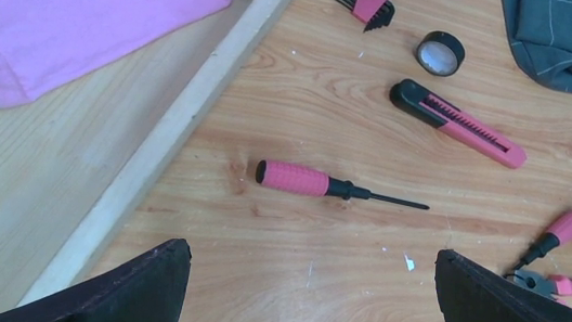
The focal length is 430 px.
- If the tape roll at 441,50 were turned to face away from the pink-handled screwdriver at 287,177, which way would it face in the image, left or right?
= right
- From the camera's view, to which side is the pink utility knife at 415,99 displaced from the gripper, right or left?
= right
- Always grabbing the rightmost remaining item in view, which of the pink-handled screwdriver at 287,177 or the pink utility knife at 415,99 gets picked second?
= the pink-handled screwdriver
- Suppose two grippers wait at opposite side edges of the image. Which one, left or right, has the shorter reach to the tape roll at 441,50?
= right
